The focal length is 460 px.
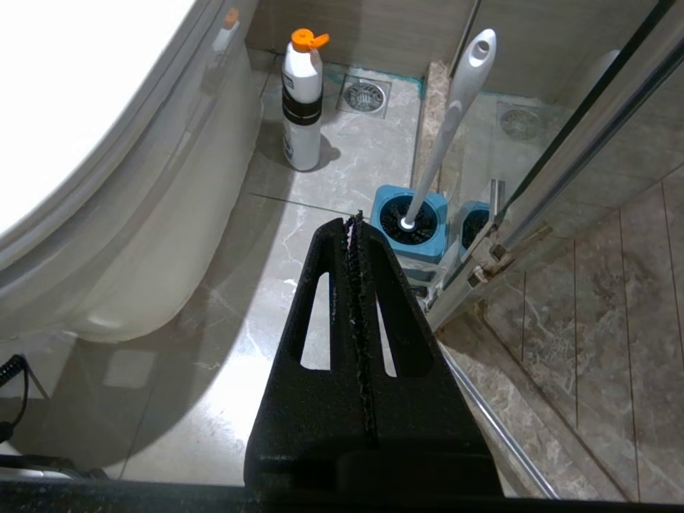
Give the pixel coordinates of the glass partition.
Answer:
(592, 135)

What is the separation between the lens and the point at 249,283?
0.71m

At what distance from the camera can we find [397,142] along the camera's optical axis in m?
0.84

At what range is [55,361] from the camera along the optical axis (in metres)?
0.65

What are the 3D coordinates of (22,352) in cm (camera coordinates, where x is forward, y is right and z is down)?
(65.4, -48.8, 14.6)

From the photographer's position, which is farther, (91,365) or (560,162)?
(91,365)

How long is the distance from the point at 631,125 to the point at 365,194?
534mm

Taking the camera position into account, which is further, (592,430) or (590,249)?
(590,249)

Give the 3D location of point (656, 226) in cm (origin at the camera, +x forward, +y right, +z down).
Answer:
(76.4, 49.1, -4.7)

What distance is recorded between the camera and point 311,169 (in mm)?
796

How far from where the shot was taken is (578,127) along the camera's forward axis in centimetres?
29.8

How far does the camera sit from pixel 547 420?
2.009 ft

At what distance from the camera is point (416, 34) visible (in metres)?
0.83

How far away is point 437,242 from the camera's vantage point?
575 millimetres

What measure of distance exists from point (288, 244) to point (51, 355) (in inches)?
15.76

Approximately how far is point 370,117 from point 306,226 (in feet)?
0.84

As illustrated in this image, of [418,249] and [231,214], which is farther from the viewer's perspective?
[231,214]

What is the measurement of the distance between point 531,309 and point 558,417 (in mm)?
150
